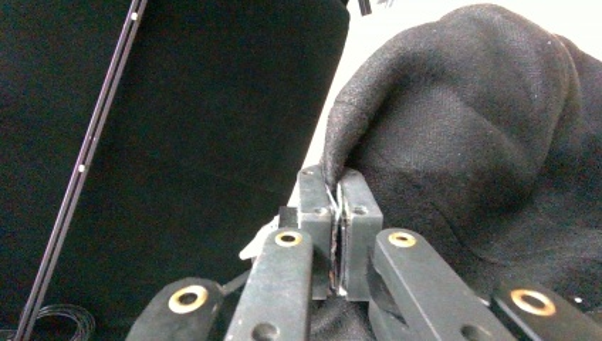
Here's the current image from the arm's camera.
Q1. please estimate depth for the surface at column 215, row 118
Answer in metres. Round it. Number only.
A1. 1.2

Q2. Does the surface at column 198, row 141 fall at a range of less than 1.9 meters from the camera? Yes or no?
A2. Yes

Q3. i need the depth for the surface at column 117, row 269
Answer in metres. Round it. Number only.
A3. 1.2

Q4. So how far is the surface at column 225, row 134 from the surface at column 40, row 294? Answer in metres. Round it. Number only.
A4. 0.8

Q5. What is the distance between the surface at column 215, row 118 and the surface at column 117, row 269, measured point to point? Answer in metres. Round it. Number only.
A5. 0.7

Q6. How far is the surface at column 40, row 294 from where the picture was taken? Answer in metres. Round it. Number only.
A6. 1.0

